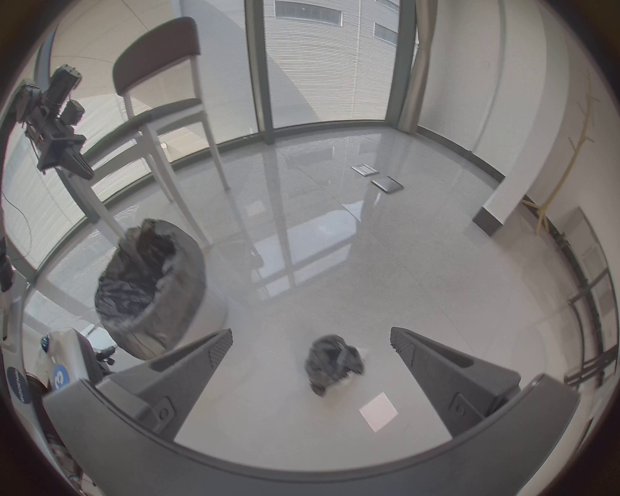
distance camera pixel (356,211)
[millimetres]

Pixel (356,211) sits about 644mm away.

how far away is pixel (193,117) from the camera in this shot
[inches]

That's 17.8in.

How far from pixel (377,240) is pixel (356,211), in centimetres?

My estimate is 16.0cm.

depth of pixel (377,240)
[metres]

The depth is 0.552m.

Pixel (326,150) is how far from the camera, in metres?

Maybe 1.027m.

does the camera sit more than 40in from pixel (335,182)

No

